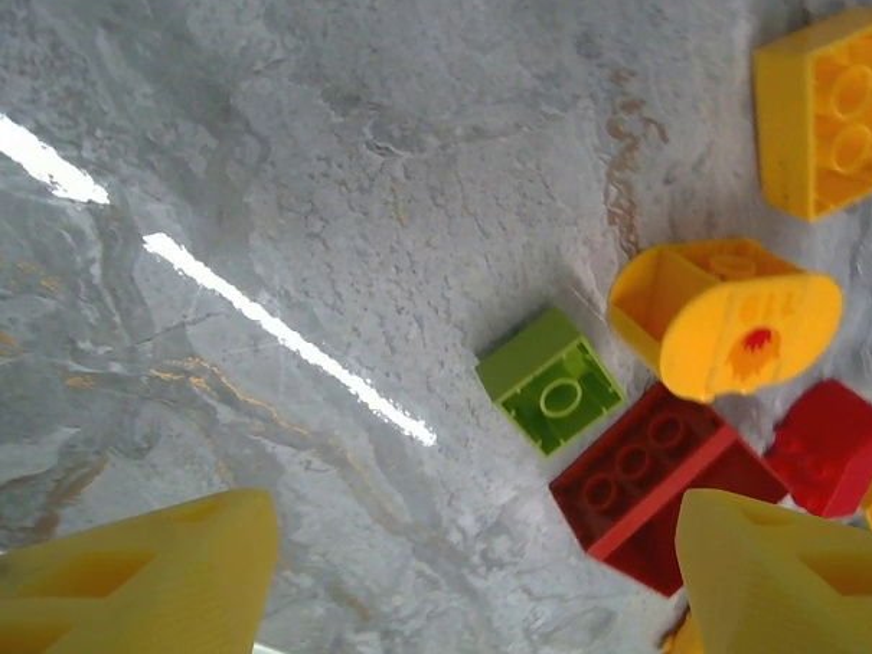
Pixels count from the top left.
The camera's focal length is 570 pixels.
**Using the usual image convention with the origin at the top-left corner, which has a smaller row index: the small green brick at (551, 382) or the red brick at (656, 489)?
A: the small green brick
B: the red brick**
A

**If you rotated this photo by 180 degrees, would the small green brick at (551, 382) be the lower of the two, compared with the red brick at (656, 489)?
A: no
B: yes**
B

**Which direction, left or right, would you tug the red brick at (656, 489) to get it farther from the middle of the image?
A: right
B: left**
A

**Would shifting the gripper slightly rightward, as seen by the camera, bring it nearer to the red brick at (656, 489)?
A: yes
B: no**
A

